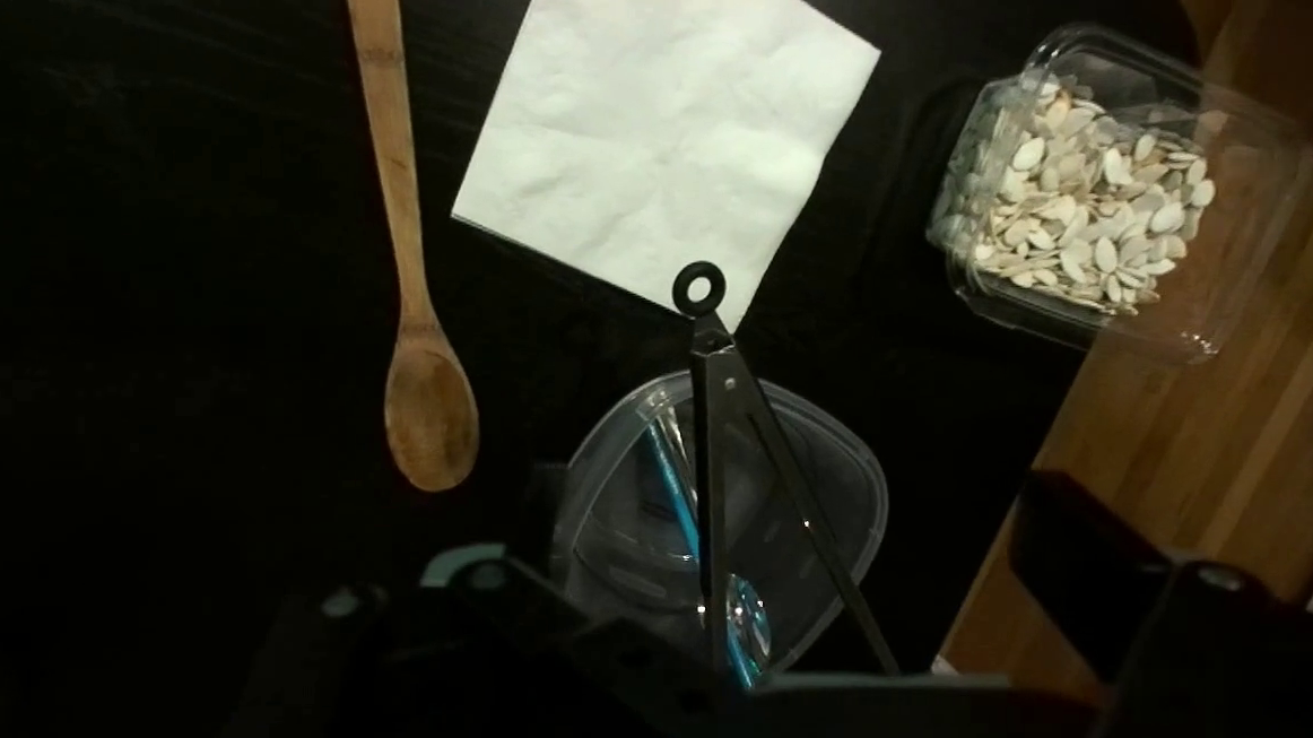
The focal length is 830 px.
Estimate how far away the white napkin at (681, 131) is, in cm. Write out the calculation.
Actual span ≈ 16.7 cm
Opposite edges: (509, 57), (811, 187)
Span in pixels = √((811 − 509)² + (187 − 57)²) = 329 px
Distance from the camera = focal length × actual span / span in pixels = 830 × 16.7 / 329 = 42.1 cm
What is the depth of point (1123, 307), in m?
0.477
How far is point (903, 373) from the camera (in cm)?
49.5
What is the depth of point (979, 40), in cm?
43.9
